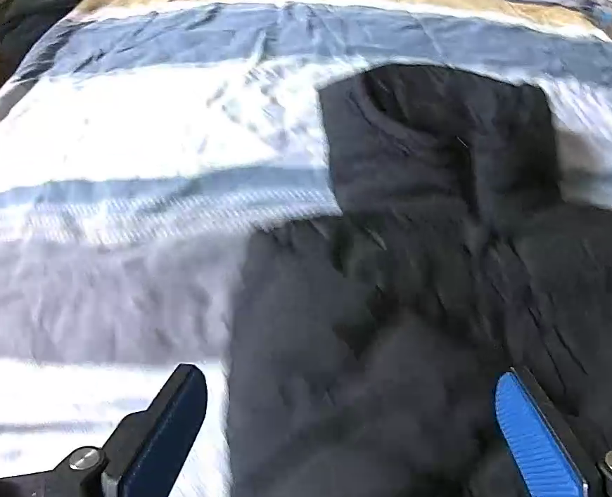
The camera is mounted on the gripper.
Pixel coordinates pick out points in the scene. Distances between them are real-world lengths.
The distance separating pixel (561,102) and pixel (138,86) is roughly 76.8 centimeters.
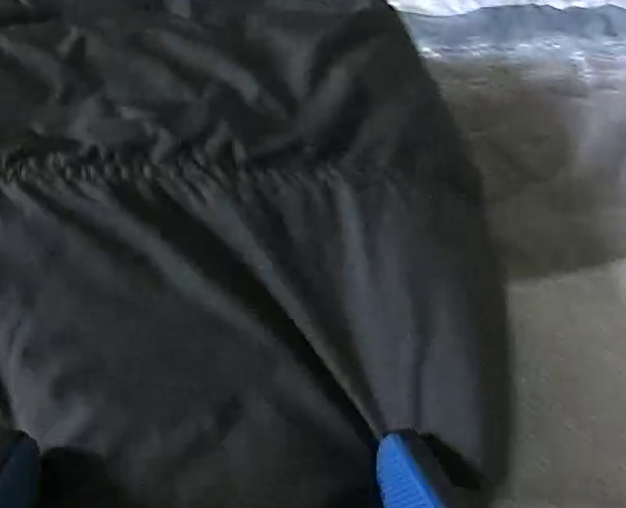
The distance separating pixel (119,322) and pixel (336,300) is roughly 5.3 centimeters.
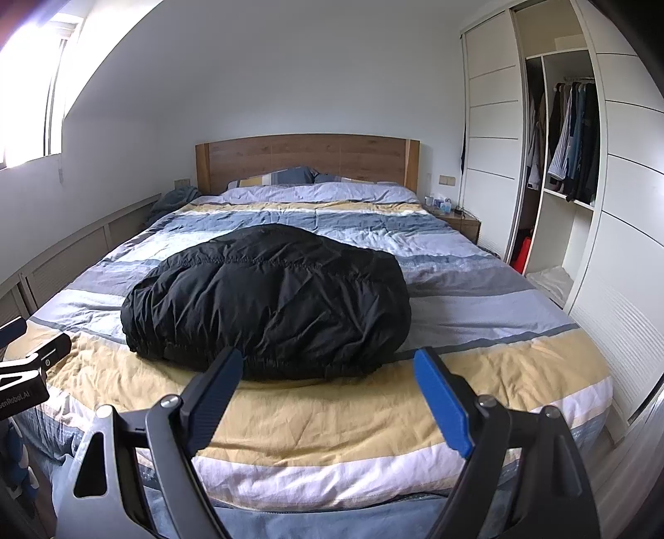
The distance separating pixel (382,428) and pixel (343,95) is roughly 216.2 centimeters.
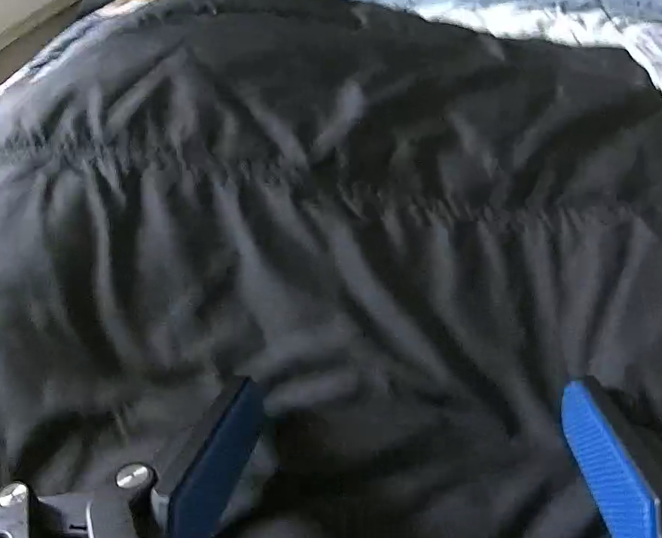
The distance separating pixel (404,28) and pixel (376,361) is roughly 20.3 centimeters.
